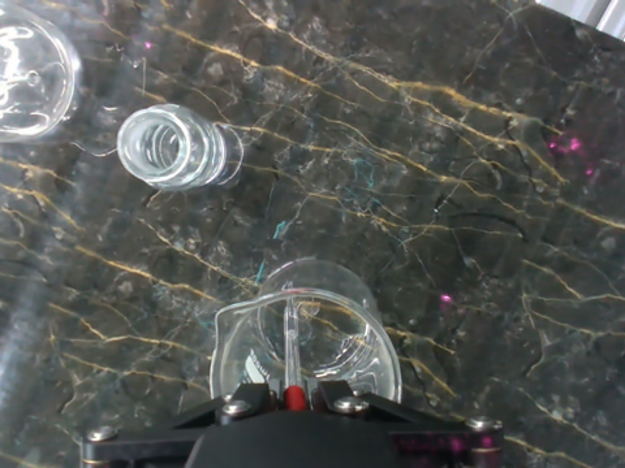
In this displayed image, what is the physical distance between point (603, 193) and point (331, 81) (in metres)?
0.175

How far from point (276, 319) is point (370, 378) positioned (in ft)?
0.224

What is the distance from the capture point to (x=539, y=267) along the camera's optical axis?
0.361 meters

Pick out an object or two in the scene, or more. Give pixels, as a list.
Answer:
- open clear vial (172,147)
- dropper (292,334)
- clear beaker (224,350)

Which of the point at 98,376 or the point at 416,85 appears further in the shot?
the point at 98,376

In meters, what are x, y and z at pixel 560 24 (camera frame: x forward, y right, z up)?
(0.344, 0.144, 0.122)

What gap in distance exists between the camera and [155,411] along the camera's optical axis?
0.381 metres

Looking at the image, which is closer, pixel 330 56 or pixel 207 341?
pixel 330 56

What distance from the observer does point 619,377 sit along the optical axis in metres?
0.367

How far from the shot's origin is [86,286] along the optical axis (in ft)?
1.223

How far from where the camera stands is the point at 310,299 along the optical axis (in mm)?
368

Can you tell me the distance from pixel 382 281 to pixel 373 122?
0.320 ft

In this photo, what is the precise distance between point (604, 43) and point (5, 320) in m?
0.404

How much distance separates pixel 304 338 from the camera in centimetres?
37.1

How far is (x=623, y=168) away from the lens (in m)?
0.352

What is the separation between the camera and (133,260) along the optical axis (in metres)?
0.370

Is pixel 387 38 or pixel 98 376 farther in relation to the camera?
pixel 98 376

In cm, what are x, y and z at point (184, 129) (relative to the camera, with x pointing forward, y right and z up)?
(28.3, -6.2, 5.1)
